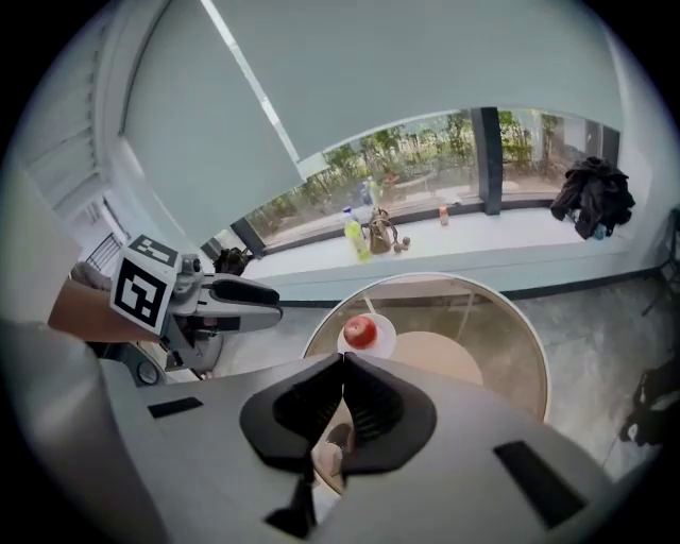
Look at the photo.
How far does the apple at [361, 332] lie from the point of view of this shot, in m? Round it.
about 0.36 m
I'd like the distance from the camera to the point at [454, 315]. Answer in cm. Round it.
about 42 cm
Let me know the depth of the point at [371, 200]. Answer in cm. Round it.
about 97 cm
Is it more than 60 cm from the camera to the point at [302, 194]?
yes
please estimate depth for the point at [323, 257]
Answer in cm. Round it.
about 98 cm
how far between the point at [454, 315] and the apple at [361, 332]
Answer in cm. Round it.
about 29 cm
